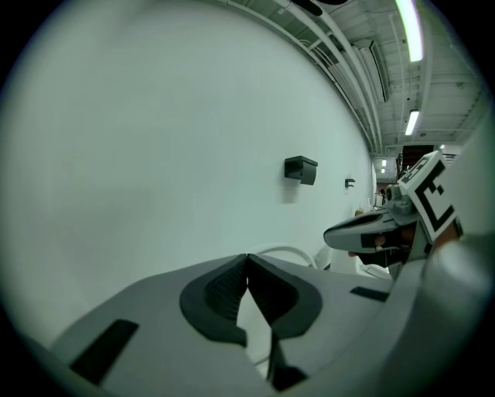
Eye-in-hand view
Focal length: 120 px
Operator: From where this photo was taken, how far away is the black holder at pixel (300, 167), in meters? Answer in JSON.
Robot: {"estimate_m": 0.516}
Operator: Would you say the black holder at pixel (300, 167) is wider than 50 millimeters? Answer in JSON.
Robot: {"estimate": true}
